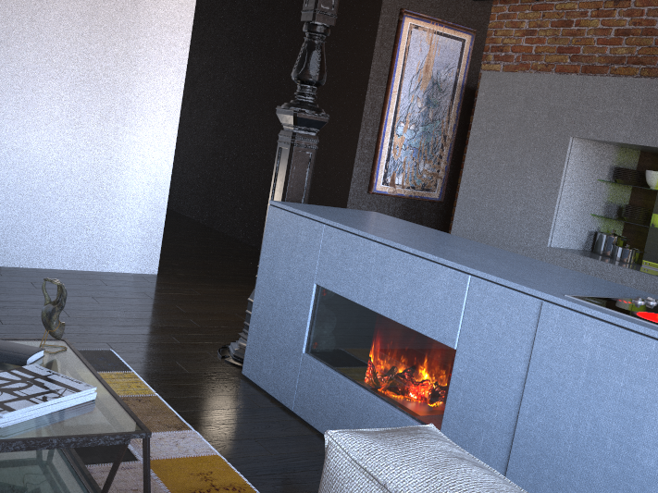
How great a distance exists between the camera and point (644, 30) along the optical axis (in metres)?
5.66

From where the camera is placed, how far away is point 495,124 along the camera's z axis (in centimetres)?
580

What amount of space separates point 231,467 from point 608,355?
1335mm

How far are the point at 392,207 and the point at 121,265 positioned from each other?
2.31 m

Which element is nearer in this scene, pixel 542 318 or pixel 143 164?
pixel 542 318

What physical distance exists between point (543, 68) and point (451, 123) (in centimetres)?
88

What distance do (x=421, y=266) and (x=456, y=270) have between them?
0.56ft

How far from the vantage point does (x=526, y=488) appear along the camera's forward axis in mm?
2359

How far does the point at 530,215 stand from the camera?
5.47m

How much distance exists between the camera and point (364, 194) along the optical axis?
6618mm

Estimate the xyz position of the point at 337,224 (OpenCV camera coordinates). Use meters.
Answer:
(0.03, -0.09, 3.26)

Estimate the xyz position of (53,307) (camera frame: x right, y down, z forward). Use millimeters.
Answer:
(-814, 180, 2421)

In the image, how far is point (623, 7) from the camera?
5.82 meters

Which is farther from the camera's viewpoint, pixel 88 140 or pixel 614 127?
pixel 88 140

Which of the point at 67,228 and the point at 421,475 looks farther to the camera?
the point at 67,228

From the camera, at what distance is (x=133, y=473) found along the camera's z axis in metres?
2.64

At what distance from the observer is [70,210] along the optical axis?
17.7 ft

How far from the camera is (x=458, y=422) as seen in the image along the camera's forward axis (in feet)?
8.58

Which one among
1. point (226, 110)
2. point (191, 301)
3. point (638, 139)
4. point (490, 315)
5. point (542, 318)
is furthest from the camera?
point (226, 110)

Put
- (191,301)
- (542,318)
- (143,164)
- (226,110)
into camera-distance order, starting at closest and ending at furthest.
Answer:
(542,318)
(191,301)
(143,164)
(226,110)

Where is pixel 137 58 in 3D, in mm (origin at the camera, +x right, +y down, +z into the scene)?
(-1262, -1237, 5418)

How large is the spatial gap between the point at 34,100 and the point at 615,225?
12.9 feet

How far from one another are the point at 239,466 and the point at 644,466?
1379 millimetres
